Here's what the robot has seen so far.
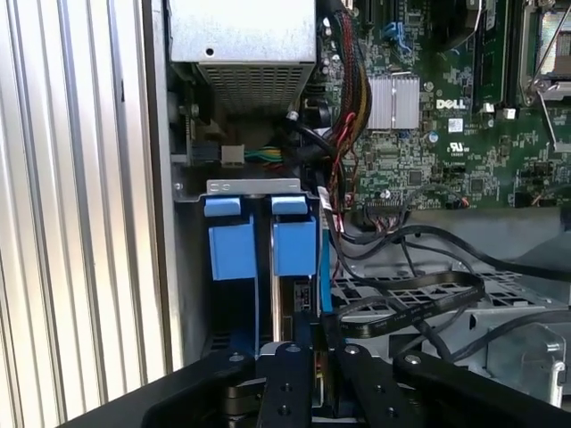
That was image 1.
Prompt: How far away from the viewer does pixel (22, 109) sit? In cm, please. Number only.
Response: 29.0

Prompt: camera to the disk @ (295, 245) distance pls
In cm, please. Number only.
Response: 17.1

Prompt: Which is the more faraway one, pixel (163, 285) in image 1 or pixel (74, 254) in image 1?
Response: pixel (74, 254) in image 1

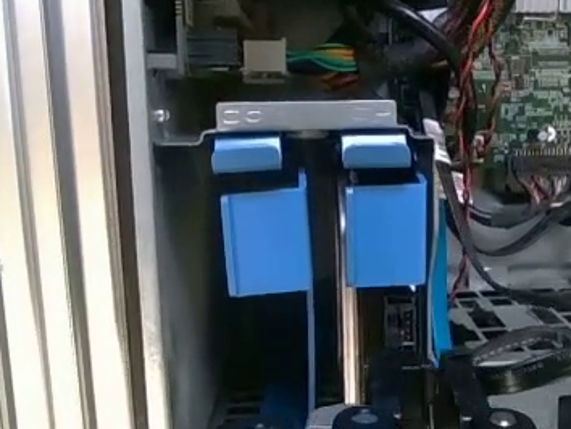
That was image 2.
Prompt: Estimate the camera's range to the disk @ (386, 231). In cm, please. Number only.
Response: 16.0

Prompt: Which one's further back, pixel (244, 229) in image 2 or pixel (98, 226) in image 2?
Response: pixel (98, 226) in image 2

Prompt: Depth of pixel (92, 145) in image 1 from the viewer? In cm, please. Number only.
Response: 29.9

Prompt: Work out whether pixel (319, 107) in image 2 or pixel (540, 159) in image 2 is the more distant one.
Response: pixel (540, 159) in image 2

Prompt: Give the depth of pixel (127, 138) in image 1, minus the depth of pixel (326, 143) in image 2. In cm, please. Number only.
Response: 13.5

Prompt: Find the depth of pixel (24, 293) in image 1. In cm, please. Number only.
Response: 30.6

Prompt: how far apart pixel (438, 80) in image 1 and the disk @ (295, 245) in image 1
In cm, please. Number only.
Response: 22.5

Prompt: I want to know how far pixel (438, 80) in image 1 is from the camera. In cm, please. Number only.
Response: 30.2

